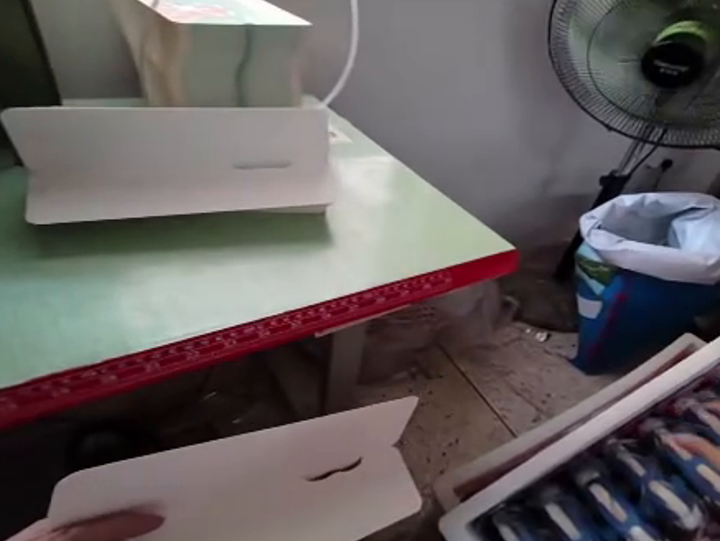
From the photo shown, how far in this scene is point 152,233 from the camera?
514 millimetres

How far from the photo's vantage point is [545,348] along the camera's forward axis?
1.359 metres

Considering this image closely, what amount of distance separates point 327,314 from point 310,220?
146 mm

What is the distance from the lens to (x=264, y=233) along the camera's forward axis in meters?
0.530

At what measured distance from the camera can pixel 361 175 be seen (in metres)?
0.614

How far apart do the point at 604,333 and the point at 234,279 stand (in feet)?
3.193

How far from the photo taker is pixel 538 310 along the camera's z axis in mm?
1472

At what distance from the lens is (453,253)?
0.503m

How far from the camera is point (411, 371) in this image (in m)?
1.292

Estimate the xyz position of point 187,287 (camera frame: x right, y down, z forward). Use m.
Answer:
(-0.129, 0.016, 0.461)

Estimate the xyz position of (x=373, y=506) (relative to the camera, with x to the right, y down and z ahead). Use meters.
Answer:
(0.015, 0.250, 0.443)

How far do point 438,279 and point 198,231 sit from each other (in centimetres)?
22.7

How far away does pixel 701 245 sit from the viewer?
1.067 meters

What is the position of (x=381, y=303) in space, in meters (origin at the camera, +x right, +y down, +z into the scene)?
(0.023, 0.040, 0.486)

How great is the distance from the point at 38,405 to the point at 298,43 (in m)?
0.487

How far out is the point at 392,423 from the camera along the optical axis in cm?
45.6
